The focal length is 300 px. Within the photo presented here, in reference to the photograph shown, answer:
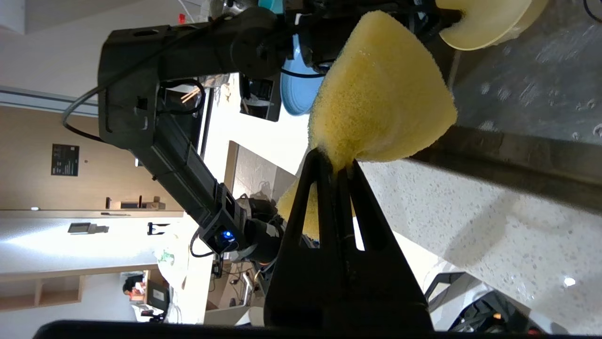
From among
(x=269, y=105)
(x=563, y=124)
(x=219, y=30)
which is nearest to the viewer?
(x=219, y=30)

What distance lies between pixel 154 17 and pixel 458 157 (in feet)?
5.184

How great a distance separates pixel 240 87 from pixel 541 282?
0.942 meters

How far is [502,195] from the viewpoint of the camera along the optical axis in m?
0.299

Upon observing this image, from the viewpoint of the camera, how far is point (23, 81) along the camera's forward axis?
1.345m

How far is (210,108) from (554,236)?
4.340ft

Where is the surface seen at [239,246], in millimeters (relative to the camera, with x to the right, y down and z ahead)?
(-123, 152, 604)

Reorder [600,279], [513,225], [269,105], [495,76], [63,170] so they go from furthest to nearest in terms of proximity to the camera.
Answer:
1. [63,170]
2. [269,105]
3. [495,76]
4. [513,225]
5. [600,279]

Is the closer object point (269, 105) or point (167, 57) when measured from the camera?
point (167, 57)

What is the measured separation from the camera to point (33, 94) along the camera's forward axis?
1371mm

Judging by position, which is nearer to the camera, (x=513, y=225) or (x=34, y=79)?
(x=513, y=225)

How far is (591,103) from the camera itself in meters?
0.401

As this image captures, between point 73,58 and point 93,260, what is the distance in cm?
251.4

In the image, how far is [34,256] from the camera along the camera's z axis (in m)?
2.871

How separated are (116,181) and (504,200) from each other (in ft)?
11.456

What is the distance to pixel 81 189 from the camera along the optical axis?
295.7 cm

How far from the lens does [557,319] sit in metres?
0.251

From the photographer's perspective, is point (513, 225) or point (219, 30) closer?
point (513, 225)

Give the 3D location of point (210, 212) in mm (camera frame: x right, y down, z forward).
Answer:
(-159, 75, 536)

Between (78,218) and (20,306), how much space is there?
251.1cm

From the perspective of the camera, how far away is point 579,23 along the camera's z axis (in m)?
0.425

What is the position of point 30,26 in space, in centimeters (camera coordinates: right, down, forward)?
(-117.1, -62.2, 130.8)

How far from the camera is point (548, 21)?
457 mm
